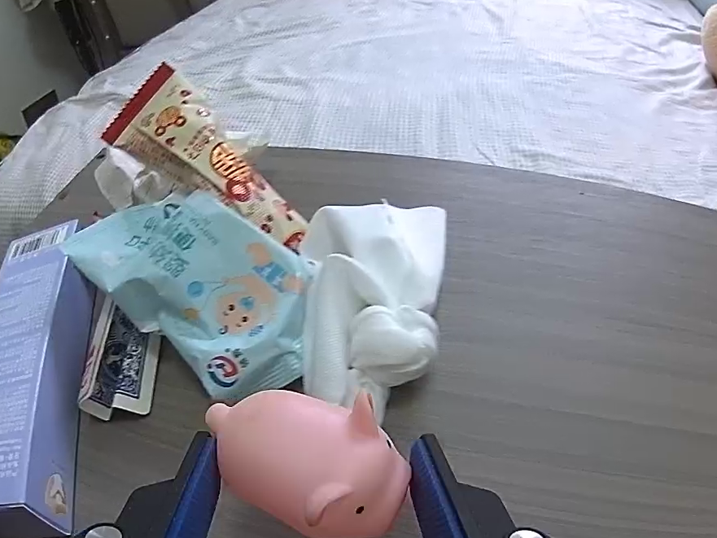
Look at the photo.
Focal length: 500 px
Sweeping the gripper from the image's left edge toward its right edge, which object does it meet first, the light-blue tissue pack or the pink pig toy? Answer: the light-blue tissue pack
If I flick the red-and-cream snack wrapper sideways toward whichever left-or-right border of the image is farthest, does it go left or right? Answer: right
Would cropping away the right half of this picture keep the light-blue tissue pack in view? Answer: yes
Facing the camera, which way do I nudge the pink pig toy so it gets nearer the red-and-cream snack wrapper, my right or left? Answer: right
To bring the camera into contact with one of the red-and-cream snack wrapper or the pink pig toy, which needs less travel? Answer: the pink pig toy
